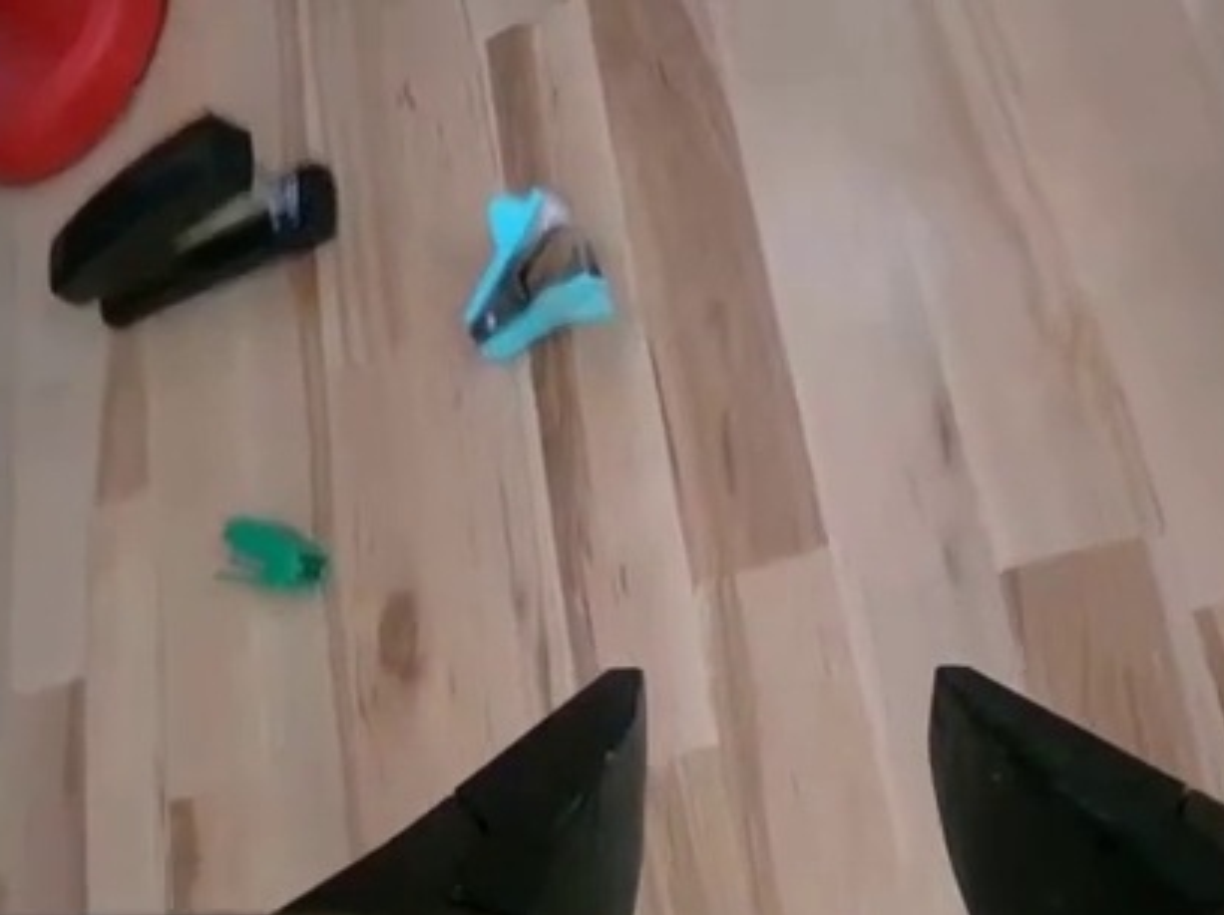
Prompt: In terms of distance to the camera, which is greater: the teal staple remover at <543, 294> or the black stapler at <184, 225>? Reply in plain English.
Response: I think the black stapler.

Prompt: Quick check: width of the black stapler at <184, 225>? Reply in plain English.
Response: Close to 5.8 cm.

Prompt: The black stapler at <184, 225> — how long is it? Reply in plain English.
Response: I'd put the black stapler at <184, 225> at 11.0 cm.

